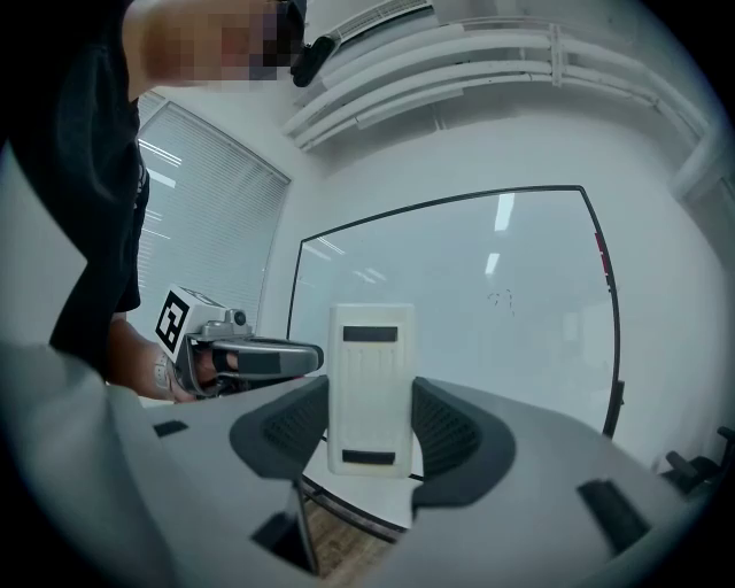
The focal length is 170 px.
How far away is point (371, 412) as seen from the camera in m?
0.10

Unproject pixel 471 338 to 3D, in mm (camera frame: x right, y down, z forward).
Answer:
(272, 122, 414)

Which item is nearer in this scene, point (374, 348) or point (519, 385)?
point (374, 348)

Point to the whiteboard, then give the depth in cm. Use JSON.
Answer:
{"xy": [495, 286], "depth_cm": 40.7}

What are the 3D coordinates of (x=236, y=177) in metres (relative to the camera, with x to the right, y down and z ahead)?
(-0.902, -0.782, 0.876)

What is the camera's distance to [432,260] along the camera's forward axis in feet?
1.69

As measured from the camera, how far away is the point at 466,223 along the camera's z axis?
0.48 metres

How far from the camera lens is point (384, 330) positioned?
4.46 inches

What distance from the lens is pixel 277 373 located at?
143 millimetres

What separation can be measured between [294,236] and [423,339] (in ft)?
3.98

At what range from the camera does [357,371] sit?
107mm

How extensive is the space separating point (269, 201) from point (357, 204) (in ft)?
2.15

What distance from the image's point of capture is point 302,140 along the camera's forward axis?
45.60 inches

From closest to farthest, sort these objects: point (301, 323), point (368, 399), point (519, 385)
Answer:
point (368, 399) < point (519, 385) < point (301, 323)

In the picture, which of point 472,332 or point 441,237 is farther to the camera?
point 441,237

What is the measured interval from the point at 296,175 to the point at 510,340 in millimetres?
1719

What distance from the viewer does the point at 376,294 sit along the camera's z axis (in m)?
0.60

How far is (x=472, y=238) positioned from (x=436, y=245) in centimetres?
11.1
